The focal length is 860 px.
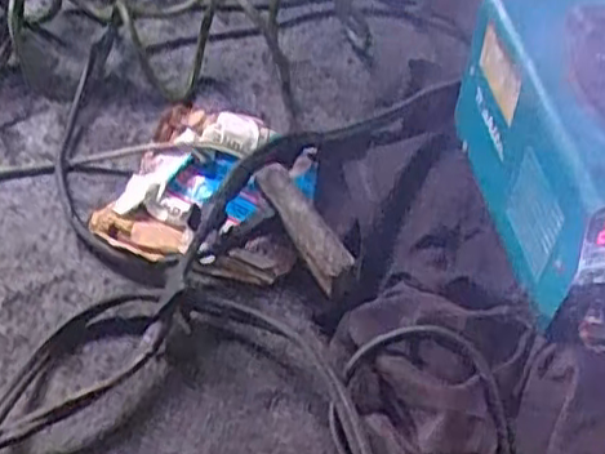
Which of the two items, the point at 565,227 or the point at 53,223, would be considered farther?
the point at 53,223

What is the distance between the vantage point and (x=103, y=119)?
0.728 m

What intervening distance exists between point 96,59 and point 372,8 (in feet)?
0.865

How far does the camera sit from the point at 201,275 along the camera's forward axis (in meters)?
0.641

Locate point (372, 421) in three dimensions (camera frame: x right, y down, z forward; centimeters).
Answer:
(4.6, 12.8, 56.4)

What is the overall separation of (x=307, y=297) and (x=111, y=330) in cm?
14.2

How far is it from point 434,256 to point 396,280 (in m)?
0.046

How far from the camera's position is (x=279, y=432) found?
57.6cm

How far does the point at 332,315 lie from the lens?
607 mm

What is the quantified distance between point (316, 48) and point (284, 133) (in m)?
0.105

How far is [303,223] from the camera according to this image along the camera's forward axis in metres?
0.622

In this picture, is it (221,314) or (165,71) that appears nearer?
(221,314)

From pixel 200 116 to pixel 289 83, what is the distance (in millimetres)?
90

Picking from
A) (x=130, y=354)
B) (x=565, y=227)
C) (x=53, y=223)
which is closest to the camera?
(x=565, y=227)

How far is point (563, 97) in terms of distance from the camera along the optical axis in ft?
1.771

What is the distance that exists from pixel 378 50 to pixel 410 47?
29mm

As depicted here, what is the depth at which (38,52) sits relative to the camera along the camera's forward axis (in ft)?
2.494

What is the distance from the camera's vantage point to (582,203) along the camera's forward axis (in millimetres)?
521

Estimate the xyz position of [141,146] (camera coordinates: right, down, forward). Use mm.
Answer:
(-133, -66, 706)

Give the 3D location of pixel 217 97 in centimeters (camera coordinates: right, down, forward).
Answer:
(-7.4, -11.3, 74.4)

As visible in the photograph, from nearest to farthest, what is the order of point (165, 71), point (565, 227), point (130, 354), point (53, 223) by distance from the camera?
point (565, 227)
point (130, 354)
point (53, 223)
point (165, 71)

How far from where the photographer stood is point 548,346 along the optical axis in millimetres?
584
